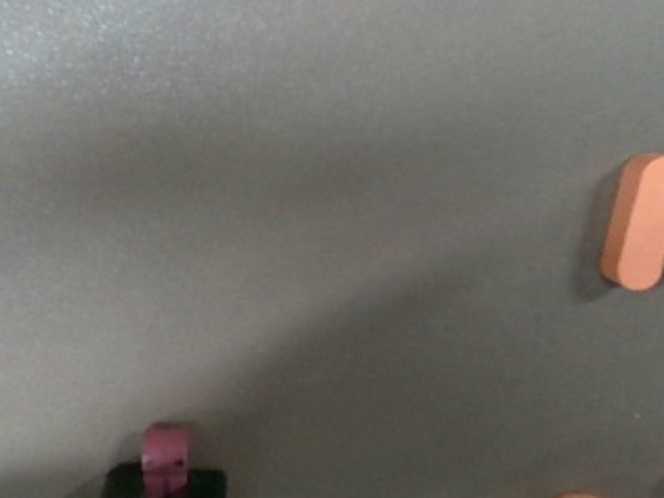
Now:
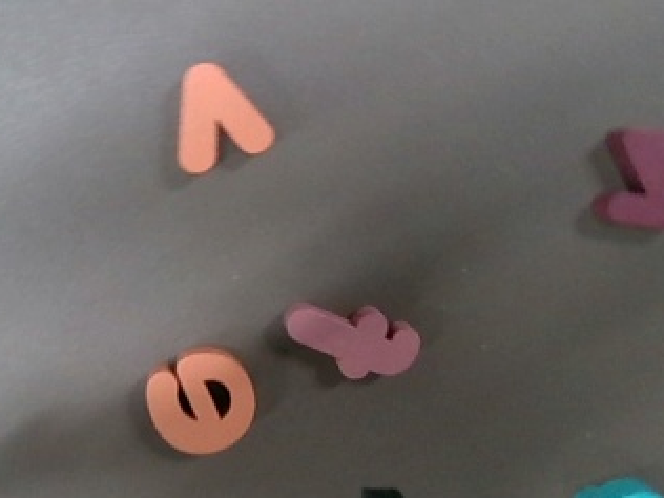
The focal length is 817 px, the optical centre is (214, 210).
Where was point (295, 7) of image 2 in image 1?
out of view
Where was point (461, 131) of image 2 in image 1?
out of view
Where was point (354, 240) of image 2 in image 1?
out of view
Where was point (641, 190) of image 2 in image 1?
out of view
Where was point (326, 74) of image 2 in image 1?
out of view
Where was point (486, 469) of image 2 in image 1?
out of view
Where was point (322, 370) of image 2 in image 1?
out of view
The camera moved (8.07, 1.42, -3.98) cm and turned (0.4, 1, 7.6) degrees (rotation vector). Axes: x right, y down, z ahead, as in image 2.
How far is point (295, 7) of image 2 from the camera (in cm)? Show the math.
Same point in image 1: out of view, so can't triangulate
Depth by eye ≈ 19.7 cm
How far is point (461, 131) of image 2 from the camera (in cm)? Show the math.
Same point in image 1: out of view, so can't triangulate
Depth by eye ≈ 20.3 cm
